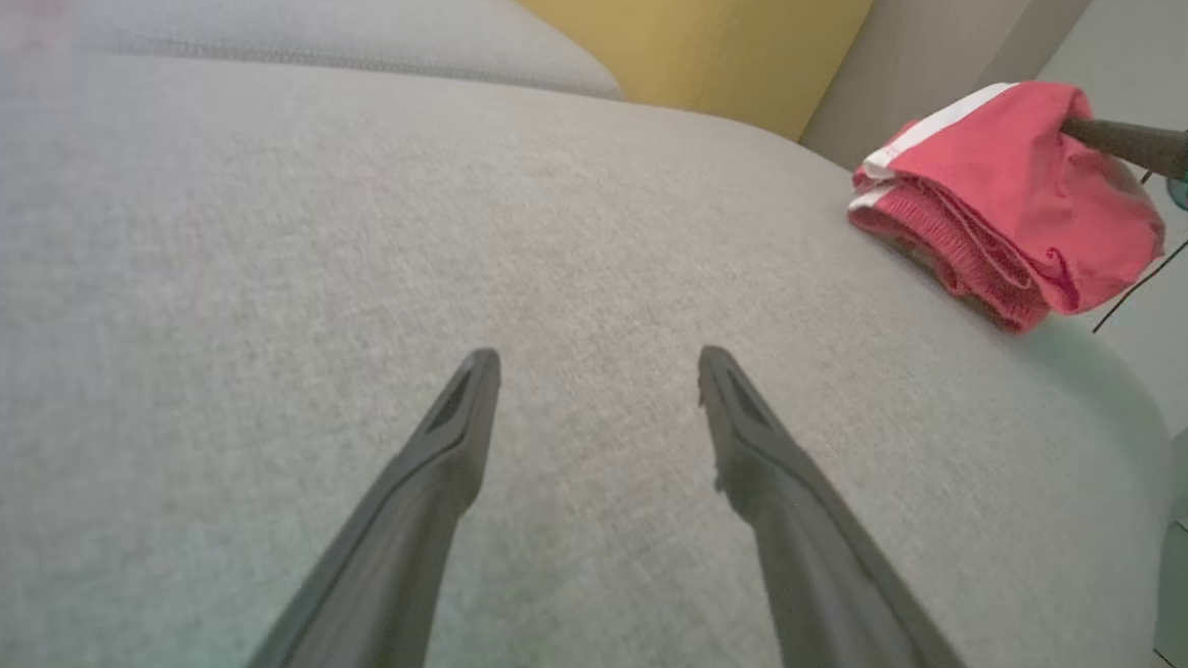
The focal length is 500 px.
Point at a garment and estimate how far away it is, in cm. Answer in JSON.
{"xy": [1004, 209], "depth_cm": 28.4}
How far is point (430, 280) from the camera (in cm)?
15.4
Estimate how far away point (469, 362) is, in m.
0.102
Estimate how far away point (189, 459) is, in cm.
9.6
